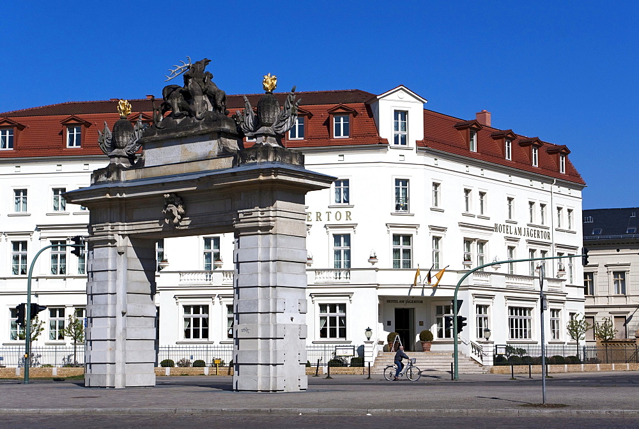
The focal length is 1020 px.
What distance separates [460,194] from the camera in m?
60.8

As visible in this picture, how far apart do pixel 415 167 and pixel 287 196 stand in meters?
30.1

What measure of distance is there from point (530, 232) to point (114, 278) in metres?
39.6

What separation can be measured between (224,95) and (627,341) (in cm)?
4896

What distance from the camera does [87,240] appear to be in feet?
108

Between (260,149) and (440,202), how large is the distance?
3205cm

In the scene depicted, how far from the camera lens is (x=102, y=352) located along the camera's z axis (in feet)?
104

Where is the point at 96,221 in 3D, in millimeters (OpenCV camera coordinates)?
(-7063, 232, 32281)

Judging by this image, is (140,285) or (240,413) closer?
(240,413)

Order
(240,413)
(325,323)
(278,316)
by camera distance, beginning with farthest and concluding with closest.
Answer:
(325,323) > (278,316) > (240,413)

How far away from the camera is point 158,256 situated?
5784 centimetres

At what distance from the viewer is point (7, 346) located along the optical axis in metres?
58.4

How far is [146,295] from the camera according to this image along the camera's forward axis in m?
32.6

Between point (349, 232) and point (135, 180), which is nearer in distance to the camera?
point (135, 180)

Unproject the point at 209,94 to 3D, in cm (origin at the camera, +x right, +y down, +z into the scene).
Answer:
(-334, -365, 3089)

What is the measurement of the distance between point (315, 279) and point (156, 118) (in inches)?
1026

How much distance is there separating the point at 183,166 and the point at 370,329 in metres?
26.5

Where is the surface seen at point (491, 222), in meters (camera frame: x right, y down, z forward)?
(10.60, 0.49, 63.09)

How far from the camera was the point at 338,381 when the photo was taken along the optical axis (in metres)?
43.2

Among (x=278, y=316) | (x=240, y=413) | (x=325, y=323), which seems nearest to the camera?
(x=240, y=413)

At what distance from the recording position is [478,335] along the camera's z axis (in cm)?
5894

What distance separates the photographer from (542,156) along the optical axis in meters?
69.6
